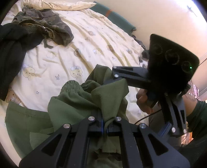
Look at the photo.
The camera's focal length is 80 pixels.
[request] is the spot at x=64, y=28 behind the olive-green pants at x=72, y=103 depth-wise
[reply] Yes.
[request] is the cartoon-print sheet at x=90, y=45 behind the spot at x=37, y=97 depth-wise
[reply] Yes.
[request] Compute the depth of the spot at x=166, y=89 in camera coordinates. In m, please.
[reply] 0.105 m, roughly.
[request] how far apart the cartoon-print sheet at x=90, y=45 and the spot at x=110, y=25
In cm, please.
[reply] About 58.0 cm, straight-line.
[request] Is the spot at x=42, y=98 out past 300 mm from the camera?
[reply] No.
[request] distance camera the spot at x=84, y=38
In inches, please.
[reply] 15.4 in or so.
